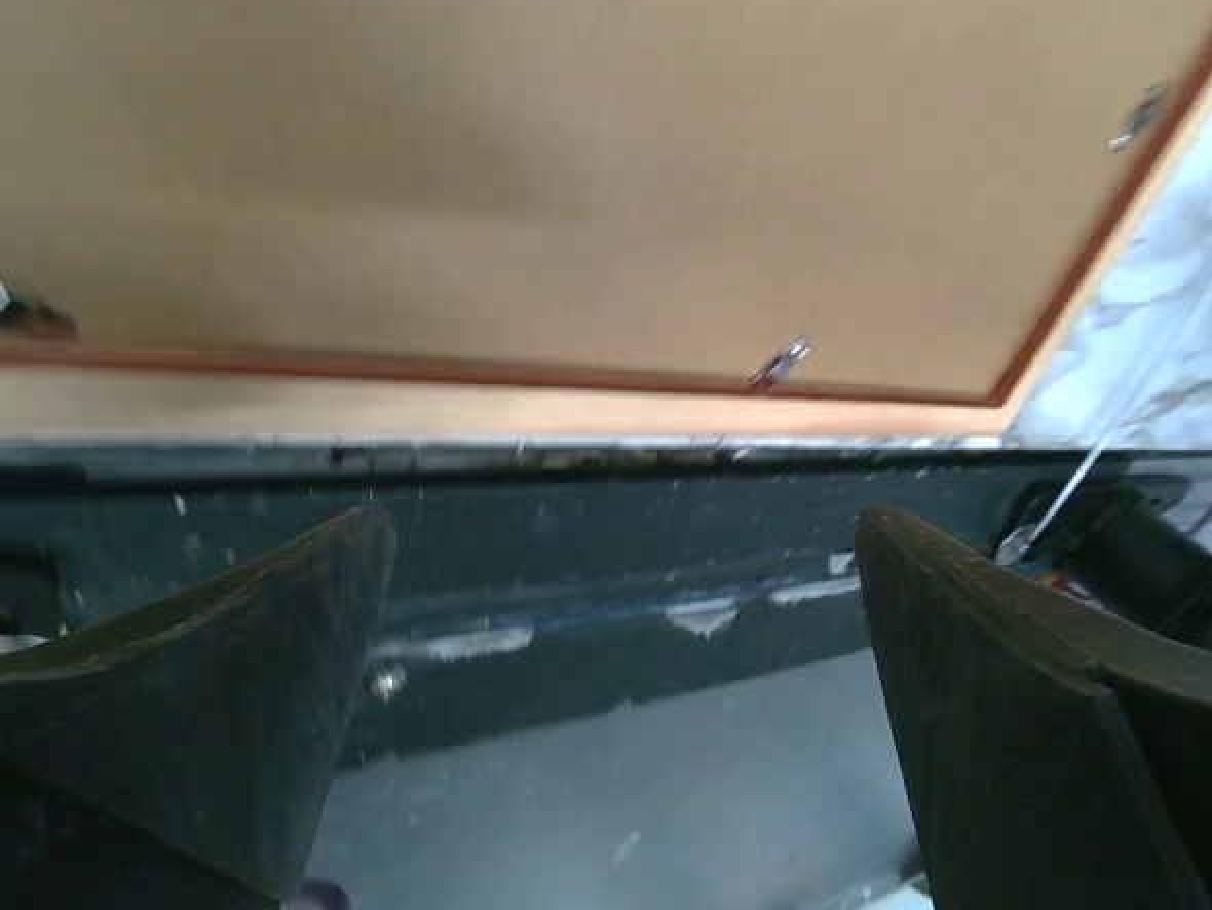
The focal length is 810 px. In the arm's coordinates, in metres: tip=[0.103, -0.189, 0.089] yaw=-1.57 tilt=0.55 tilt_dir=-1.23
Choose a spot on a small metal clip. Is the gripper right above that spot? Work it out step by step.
Small metal clip: at (777, 362)
Spot straight below the gripper: (493, 343)
Gap right in the picture ≈ 0.087 m
Gap up in the picture ≈ -0.036 m
Picture right, in the arm's axes = (cos(yaw), sin(yaw)) = (cos(-1.57), sin(-1.57)) = (0.001, -1.000)
Picture up, in the arm's axes = (-sin(yaw), cos(yaw)) = (1.000, 0.001)
Move = gap right × picture right + gap up × picture up = 0.087 × (0.001, -1.000) + (-0.036) × (1.000, 0.001) = (-0.036, -0.087) m
Goal = tip + move = (0.103, -0.189) + (-0.036, -0.087) = (0.067, -0.276) m
Distance to move = √((-0.036)² + (-0.087)²) = 0.094 m
Lined up (within 0.02 m)? 0.094 ≥ 0.02, so no
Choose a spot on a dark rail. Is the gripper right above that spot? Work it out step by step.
Dark rail: at (206, 489)
Spot straight below the gripper: (493, 343)
Gap right in the picture ≈ -0.073 m
Gap up in the picture ≈ -0.025 m
Picture right, in the arm's axes = (cos(yaw), sin(yaw)) = (cos(-1.57), sin(-1.57)) = (0.001, -1.000)
Picture up, in the arm's axes = (-sin(yaw), cos(yaw)) = (1.000, 0.001)
Move = gap right × picture right + gap up × picture up = -0.073 × (0.001, -1.000) + (-0.025) × (1.000, 0.001) = (-0.025, 0.073) m
Goal = tip + move = (0.103, -0.189) + (-0.025, 0.073) = (0.078, -0.116) m
Distance to move = √((-0.025)² + 0.073²) = 0.077 m
Lined up (within 0.02 m)? 0.077 ≥ 0.02, so no
